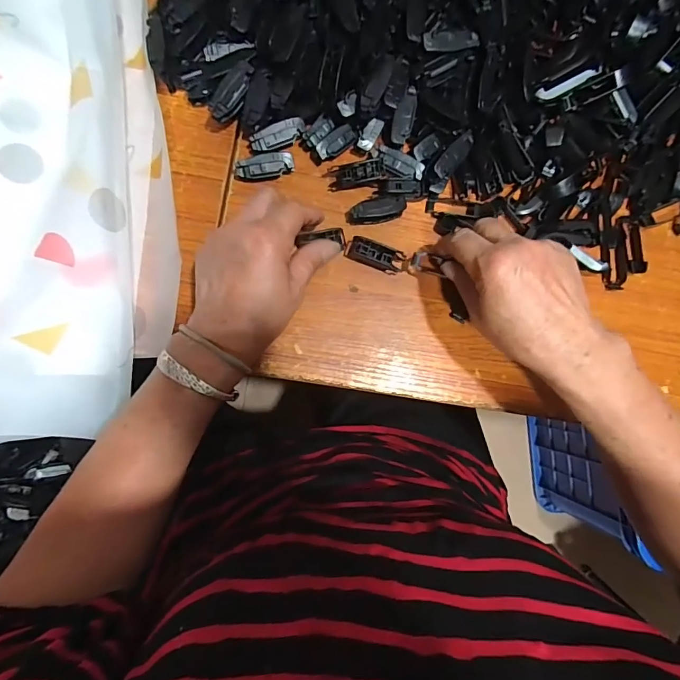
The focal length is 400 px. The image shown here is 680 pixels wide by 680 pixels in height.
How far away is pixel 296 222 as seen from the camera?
289mm

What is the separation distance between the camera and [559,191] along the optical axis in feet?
1.144

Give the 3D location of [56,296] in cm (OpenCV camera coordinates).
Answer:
(-21.4, -3.3, 30.5)

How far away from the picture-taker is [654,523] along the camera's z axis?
0.929 feet

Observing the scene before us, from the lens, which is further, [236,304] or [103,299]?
[103,299]

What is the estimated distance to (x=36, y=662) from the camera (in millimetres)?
199

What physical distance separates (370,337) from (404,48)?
9.59 inches

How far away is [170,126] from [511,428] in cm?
90.7

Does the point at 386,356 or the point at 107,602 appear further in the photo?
the point at 386,356

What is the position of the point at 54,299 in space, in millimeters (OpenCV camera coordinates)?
(-216, -31, 306)

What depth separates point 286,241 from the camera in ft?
0.906

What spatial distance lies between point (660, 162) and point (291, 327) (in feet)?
1.232

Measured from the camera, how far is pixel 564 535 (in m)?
0.954

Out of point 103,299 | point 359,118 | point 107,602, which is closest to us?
point 107,602

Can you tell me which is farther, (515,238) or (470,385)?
(470,385)

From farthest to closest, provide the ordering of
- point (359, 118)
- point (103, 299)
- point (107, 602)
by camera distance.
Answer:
point (359, 118), point (103, 299), point (107, 602)

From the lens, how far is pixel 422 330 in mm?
359

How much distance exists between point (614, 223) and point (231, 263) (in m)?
0.353

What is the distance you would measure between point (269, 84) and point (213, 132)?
0.212 ft

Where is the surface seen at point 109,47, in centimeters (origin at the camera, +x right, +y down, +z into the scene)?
(-18.3, -23.2, 32.0)

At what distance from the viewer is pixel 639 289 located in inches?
14.84

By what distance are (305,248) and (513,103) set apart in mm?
234

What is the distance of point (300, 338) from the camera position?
347 mm
